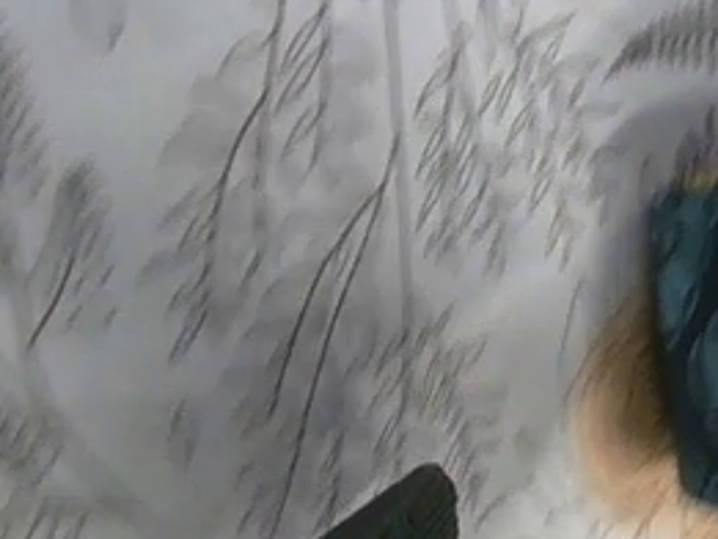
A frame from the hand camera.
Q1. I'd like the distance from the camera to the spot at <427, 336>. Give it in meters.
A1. I'd say 0.162 meters.

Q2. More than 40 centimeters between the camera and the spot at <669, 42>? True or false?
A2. False.

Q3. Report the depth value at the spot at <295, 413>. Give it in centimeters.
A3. Close to 15.1 centimeters.

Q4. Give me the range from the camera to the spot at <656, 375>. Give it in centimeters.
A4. About 19.2 centimeters from the camera.

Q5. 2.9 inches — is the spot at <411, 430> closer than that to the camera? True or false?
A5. False.

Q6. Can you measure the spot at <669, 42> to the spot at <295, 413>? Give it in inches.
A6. My estimate is 3.3 inches.

